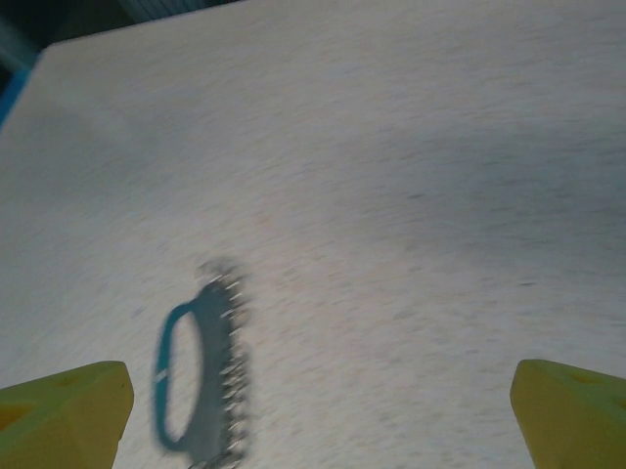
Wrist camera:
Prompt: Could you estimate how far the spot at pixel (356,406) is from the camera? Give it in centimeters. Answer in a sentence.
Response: The spot at pixel (356,406) has a depth from the camera of 26.3cm.

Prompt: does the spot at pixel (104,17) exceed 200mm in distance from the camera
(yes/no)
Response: Yes.

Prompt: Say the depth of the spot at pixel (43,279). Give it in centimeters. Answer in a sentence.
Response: Seen from the camera, the spot at pixel (43,279) lies at a depth of 44.6cm.

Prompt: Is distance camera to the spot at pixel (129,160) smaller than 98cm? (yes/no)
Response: Yes.

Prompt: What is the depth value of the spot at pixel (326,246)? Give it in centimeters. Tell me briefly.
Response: The depth of the spot at pixel (326,246) is 32.0cm.

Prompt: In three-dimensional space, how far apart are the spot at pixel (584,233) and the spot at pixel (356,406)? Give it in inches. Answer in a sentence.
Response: The real-world distance between the spot at pixel (584,233) and the spot at pixel (356,406) is approximately 7.6in.

